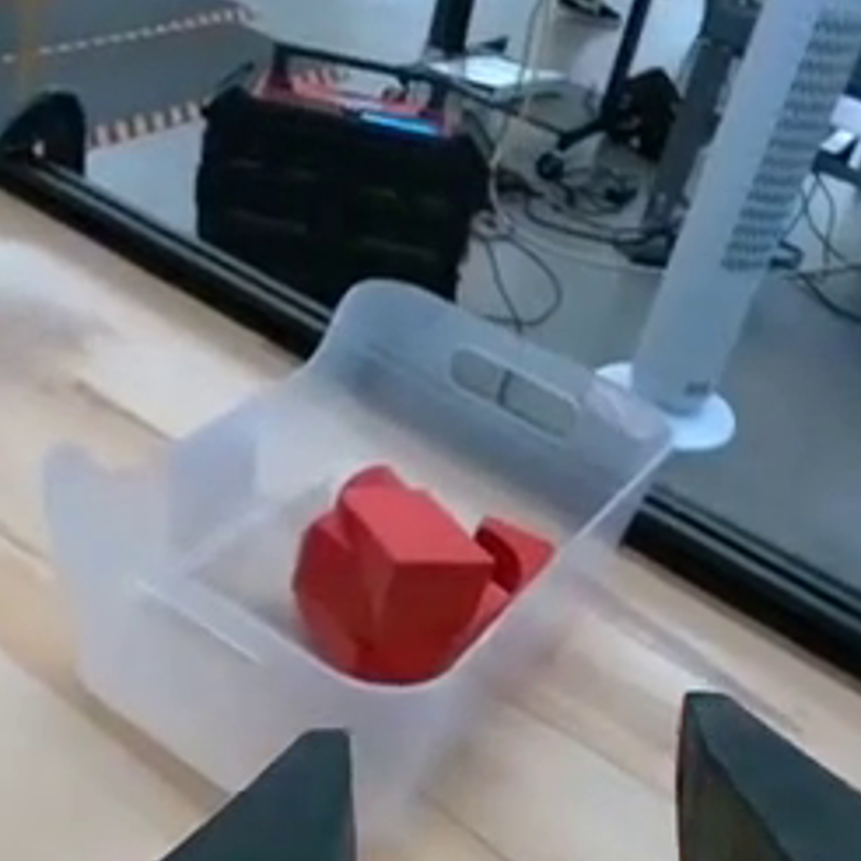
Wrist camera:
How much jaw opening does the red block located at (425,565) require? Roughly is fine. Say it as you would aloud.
Forty millimetres.
